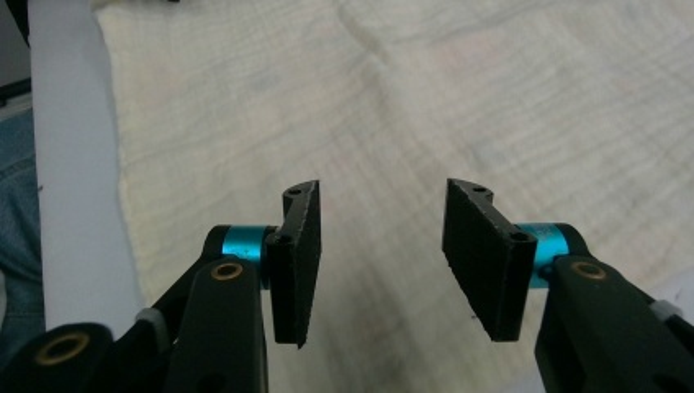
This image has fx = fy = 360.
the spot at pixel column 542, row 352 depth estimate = 7.1cm
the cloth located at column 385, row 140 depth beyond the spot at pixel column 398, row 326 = 4.3cm
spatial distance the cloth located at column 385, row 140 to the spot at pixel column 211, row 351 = 13.1cm
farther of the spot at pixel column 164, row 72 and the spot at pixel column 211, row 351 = the spot at pixel column 164, row 72
